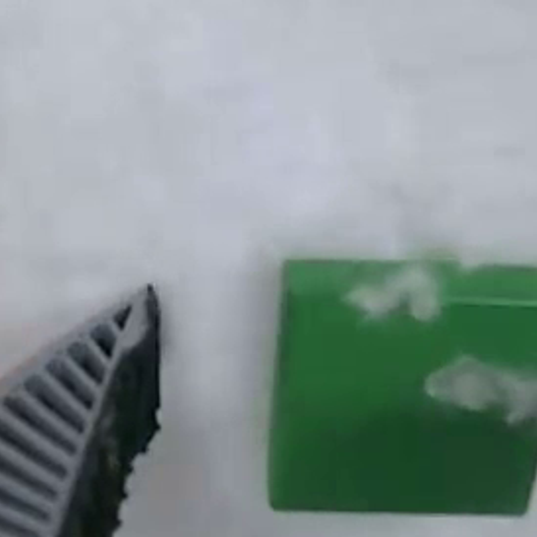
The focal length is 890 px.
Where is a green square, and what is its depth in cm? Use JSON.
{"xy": [417, 386], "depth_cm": 11.1}
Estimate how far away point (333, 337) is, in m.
0.109
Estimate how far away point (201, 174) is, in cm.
11.0
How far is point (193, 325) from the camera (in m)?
0.119
